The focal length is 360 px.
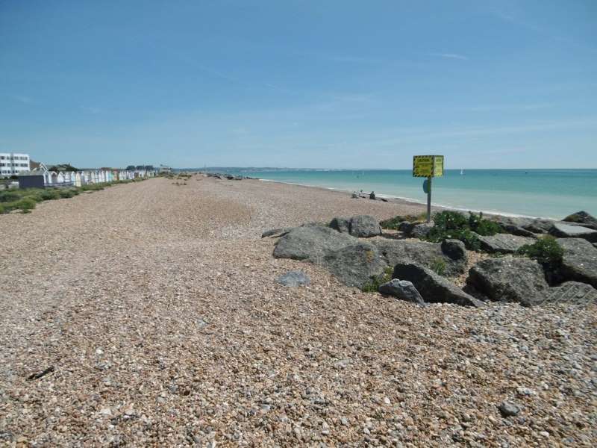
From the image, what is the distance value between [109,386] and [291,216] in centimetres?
1386

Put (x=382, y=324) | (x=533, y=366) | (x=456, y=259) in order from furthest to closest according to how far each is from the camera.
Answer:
(x=456, y=259) > (x=382, y=324) > (x=533, y=366)

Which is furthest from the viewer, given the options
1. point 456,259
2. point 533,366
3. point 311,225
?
point 311,225

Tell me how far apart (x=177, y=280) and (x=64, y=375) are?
9.33 ft

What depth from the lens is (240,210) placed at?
1819 cm

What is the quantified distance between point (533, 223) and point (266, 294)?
375 inches

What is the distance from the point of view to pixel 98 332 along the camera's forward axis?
455cm

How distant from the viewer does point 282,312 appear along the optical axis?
5.15 metres

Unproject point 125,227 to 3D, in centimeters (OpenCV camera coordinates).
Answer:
(-622, 12, 1308)

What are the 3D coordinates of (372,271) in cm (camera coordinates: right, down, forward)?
(132, 85, 650)

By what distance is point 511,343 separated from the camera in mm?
4281

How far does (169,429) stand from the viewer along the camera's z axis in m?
2.95

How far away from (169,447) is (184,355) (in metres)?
1.31

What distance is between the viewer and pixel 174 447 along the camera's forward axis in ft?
9.12

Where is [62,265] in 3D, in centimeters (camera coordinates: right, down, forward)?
(-526, 92, 809)

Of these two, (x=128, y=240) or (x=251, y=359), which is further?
(x=128, y=240)

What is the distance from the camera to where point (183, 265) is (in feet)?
24.1

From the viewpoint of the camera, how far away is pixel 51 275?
289 inches

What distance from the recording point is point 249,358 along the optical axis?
13.1 ft

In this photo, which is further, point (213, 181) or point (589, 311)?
point (213, 181)

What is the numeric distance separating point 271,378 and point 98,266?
573cm

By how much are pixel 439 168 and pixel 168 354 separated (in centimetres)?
1072
